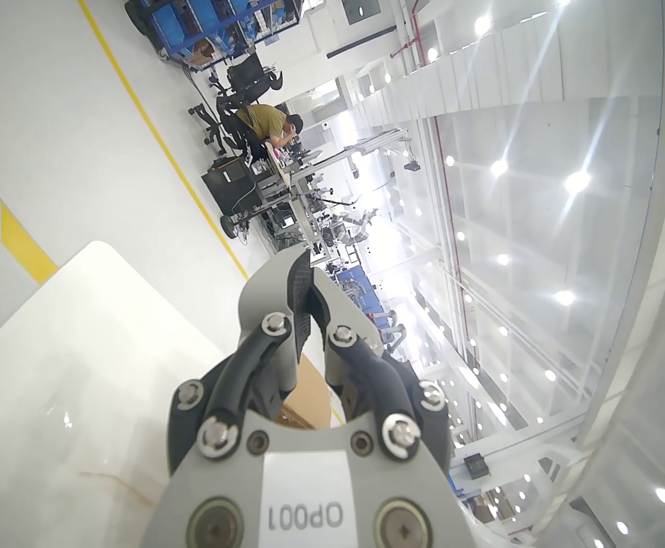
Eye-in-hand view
For the spot at (x=426, y=344) and the spot at (x=537, y=39), which is farther from the camera? Format: JSON

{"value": "spot at (x=426, y=344)"}

Figure out the depth difference between the spot at (x=286, y=57) and the closer spot at (x=553, y=163)
Use m. A rough figure will do. Format: JSON

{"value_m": 2.2}

Is it the spot at (x=478, y=147) or the spot at (x=190, y=108) that's closer to the camera? Format: JSON

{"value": "spot at (x=190, y=108)"}

What's the camera's distance to the spot at (x=546, y=67) in m? A rough figure will do. Format: JSON

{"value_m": 2.4}

